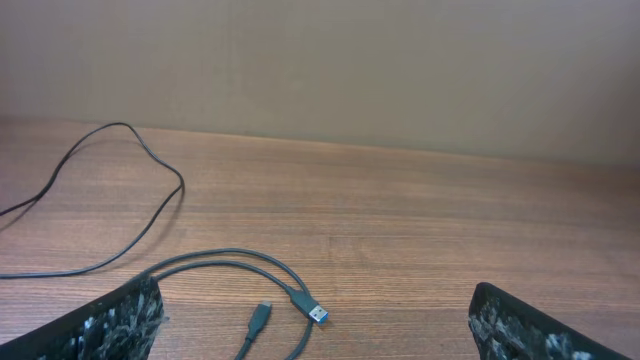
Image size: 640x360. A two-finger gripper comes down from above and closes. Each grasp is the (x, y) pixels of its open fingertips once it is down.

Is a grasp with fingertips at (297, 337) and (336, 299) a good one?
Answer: Yes

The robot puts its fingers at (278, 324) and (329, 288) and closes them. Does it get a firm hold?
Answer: Yes

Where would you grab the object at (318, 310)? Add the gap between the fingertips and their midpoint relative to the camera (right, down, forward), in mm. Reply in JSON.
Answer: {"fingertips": [[294, 321], [321, 294]], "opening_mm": 39, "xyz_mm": [-11, 115, 295]}

